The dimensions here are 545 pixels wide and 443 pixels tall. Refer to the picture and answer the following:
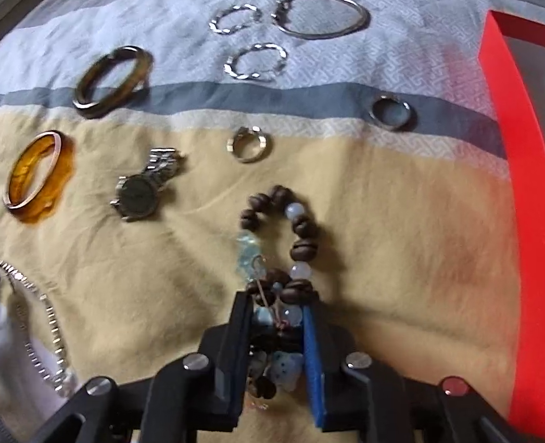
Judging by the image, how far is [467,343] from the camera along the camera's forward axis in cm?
9.7

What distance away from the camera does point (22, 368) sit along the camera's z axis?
136 mm

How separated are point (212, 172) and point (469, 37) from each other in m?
0.19

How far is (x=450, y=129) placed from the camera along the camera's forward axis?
133 millimetres

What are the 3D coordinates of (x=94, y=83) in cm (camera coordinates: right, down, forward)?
(-15.6, -12.0, 23.1)

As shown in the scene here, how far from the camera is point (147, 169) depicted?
170mm

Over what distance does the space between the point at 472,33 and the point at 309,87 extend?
0.430 ft

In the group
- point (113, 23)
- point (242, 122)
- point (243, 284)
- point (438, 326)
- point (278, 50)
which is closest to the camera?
point (438, 326)

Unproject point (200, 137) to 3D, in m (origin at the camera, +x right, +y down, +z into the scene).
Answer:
(-0.040, -0.047, 0.170)

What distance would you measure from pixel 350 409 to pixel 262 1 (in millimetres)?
276

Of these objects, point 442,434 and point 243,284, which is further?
point 243,284

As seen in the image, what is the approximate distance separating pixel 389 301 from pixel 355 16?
0.639 ft

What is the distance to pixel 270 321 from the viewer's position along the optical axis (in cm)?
10.5

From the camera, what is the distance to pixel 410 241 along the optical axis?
0.382 feet

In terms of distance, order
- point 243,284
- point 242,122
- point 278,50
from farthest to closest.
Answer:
1. point 278,50
2. point 242,122
3. point 243,284

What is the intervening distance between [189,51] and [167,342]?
0.20 m

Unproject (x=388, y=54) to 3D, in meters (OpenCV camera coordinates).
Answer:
(0.068, -0.098, 0.161)

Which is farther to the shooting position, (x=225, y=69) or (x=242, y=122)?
(x=225, y=69)

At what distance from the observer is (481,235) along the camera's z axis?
0.11 meters

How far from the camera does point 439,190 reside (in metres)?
0.12

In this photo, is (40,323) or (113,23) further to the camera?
(113,23)

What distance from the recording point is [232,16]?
21.9cm
